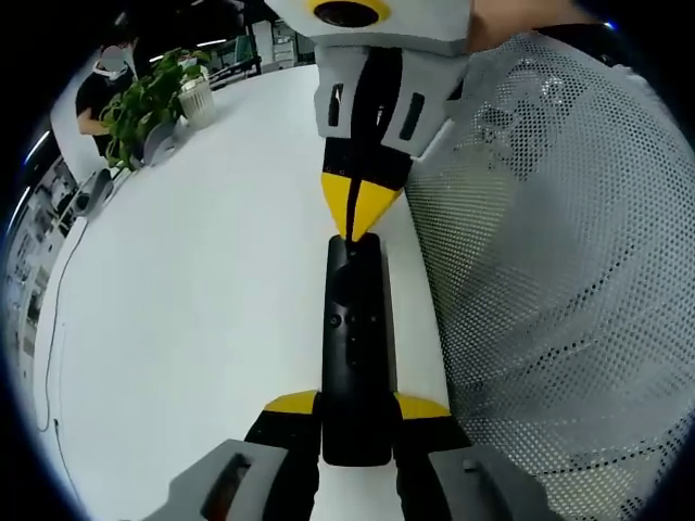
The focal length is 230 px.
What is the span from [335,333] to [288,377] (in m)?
0.04

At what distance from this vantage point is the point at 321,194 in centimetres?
21.0

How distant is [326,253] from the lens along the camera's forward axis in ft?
0.58

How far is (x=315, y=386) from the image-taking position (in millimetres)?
128

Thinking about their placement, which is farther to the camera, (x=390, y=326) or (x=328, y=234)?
(x=328, y=234)

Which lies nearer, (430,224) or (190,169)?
(430,224)

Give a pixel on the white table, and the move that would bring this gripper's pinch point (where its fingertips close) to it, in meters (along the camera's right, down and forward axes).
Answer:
(196, 282), offset (-0.140, -0.047, 0.039)

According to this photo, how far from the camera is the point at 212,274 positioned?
167 mm

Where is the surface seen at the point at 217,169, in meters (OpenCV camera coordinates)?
(-0.200, -0.154, 0.252)

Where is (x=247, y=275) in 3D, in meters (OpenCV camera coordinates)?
(-0.089, -0.003, 0.167)

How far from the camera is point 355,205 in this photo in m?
0.13

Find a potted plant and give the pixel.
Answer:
(152, 98)

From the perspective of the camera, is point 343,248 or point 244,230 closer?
point 343,248

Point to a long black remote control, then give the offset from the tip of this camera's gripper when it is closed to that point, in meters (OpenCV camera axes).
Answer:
[354, 337], offset (0.000, -0.018, 0.003)

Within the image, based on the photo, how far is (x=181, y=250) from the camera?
0.18 metres

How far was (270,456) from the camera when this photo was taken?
5.2 centimetres

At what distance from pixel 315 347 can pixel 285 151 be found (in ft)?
0.84

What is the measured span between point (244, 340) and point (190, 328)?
5.5 centimetres

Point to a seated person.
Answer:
(103,71)

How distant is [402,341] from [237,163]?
0.30 m

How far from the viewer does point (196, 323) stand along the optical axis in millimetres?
145
